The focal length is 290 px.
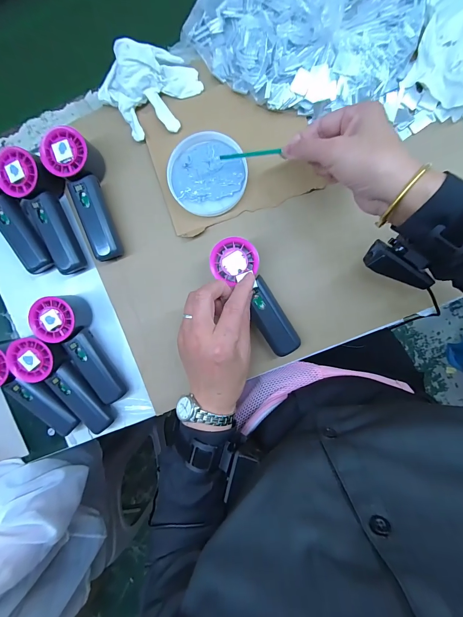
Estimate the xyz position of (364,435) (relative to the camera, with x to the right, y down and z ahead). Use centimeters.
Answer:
(10.5, 10.1, 22.8)

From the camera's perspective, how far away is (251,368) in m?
0.388

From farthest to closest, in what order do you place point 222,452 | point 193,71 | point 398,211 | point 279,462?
point 193,71
point 222,452
point 398,211
point 279,462

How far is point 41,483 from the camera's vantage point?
0.410 meters

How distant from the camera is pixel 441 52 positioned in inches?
13.79

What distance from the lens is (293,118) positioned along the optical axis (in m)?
0.367

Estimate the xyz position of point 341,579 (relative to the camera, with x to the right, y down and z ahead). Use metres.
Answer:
(0.060, 0.149, 0.158)

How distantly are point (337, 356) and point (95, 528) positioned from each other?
58.6cm

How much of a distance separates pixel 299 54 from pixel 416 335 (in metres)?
1.039

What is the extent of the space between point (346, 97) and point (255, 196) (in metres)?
0.154

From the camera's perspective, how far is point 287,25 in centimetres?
33.9

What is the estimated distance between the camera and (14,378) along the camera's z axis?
36.8 centimetres

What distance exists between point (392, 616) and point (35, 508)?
1.447 ft

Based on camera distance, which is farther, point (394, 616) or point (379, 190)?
point (379, 190)

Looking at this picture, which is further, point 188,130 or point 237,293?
point 188,130

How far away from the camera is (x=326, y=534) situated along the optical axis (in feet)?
0.601

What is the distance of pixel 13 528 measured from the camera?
1.195 feet

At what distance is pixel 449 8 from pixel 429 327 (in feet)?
3.203

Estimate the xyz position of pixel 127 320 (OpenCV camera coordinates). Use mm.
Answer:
(-145, 16, 399)

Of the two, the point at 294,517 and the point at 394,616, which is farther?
the point at 294,517

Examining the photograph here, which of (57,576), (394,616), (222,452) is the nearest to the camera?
(394,616)

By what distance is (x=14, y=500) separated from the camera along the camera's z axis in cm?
38.0

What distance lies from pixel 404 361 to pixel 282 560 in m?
0.430
